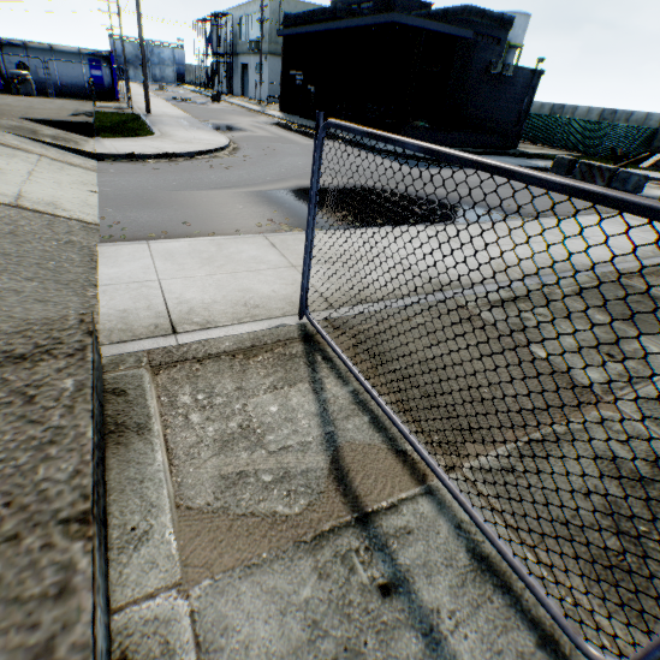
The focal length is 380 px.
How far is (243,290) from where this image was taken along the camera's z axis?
5.02m

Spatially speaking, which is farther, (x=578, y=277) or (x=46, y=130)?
(x=46, y=130)

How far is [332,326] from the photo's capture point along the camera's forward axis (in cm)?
455

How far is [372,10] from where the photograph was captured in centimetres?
2639

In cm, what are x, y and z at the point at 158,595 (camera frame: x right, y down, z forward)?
(-92, 141, 210)

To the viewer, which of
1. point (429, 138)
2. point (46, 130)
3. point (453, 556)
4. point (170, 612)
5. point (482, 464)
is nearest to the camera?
point (170, 612)

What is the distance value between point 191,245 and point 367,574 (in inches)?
206

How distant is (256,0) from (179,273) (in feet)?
166

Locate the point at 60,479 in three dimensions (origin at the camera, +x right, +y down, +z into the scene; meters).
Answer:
(-1.42, 0.78, 2.02)

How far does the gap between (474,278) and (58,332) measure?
18.5ft

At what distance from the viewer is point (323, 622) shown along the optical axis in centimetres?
211

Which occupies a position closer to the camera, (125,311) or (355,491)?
(355,491)

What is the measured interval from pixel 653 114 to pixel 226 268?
1611 inches

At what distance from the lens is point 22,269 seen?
4.42 m

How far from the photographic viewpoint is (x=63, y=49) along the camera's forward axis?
78.7ft

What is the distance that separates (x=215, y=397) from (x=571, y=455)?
3036mm

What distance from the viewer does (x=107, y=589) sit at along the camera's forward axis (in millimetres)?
2011

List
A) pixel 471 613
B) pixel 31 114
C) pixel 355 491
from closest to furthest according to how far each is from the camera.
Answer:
pixel 471 613
pixel 355 491
pixel 31 114

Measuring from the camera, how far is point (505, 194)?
13727mm

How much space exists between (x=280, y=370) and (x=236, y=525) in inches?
60.8

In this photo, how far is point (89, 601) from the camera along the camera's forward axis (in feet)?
5.27

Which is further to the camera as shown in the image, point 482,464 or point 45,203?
point 45,203

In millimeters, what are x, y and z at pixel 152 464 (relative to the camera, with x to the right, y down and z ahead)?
(-1260, 945, 2731)
